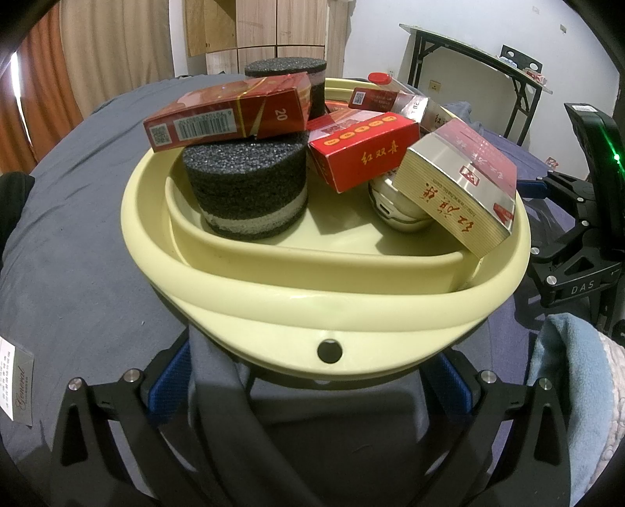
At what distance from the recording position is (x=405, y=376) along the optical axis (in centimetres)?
9.4

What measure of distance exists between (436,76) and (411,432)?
2.06 metres

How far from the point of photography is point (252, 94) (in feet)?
0.30

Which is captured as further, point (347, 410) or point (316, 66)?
point (316, 66)

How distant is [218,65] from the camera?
4.443 feet

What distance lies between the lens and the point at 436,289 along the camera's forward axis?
3.72 inches

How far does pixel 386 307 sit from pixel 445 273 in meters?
0.04

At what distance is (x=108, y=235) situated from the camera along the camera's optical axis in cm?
13.6

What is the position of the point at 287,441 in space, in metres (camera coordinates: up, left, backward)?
(-0.075, 0.010, -0.078)

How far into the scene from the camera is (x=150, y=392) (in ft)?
0.20

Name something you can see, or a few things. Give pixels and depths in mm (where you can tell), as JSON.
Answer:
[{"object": "silver-and-red carton", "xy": [457, 184], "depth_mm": 79}, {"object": "paper label", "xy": [15, 382]}, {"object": "red cigarette pack", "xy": [227, 113], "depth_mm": 98}, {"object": "black foam cylinder", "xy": [247, 191], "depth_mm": 102}, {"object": "light blue towel", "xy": [566, 390]}, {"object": "pale yellow basin", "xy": [352, 308], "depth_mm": 67}]

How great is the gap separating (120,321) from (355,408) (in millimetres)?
134

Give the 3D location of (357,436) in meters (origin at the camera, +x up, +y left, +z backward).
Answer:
(-0.075, -0.020, -0.080)

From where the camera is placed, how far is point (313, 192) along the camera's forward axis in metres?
0.15

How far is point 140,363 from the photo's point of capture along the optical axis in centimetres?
9.3

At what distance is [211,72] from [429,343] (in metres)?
2.24

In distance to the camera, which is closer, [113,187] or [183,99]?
[183,99]

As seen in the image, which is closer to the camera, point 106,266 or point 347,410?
point 347,410
